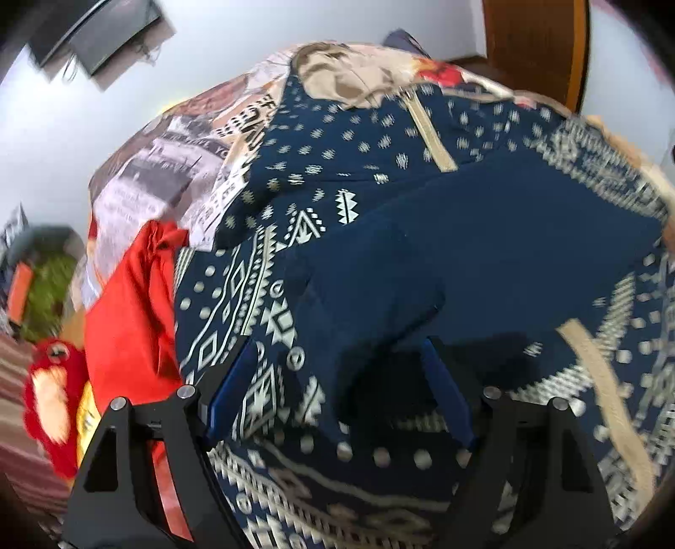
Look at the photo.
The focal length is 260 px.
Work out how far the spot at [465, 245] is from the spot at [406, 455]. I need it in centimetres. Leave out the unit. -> 12.1
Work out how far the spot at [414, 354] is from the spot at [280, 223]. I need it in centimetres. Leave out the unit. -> 12.9
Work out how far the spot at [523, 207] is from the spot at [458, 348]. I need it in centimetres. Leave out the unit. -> 11.3
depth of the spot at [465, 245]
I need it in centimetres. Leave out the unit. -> 14.3
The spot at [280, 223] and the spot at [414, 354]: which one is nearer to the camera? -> spot at [414, 354]
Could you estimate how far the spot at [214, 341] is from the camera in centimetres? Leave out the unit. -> 15.9
